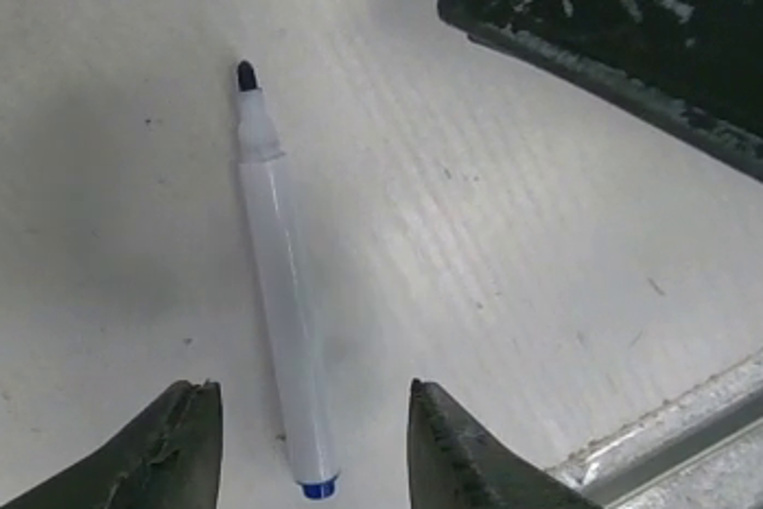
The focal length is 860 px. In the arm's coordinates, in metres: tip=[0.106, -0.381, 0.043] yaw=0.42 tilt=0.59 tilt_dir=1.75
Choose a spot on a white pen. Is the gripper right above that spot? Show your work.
White pen: at (298, 365)
Where the gripper would land: (294, 348)
Gap right in the picture ≈ 0.001 m
Gap up in the picture ≈ -0.004 m
Picture right, in the arm's axes = (cos(yaw), sin(yaw)) = (cos(0.42), sin(0.42)) = (0.913, 0.408)
Picture up, in the arm's axes = (-sin(yaw), cos(yaw)) = (-0.408, 0.913)
Move = gap right × picture right + gap up × picture up = 0.001 × (0.913, 0.408) + (-0.004) × (-0.408, 0.913) = (0.003, -0.003) m
Target = tip + move = (0.106, -0.381) + (0.003, -0.003) = (0.109, -0.384) m
Distance to move = √(0.003² + (-0.003)²) = 0.004 m
Lined up (within 0.02 m)? 0.004 < 0.02, so yes
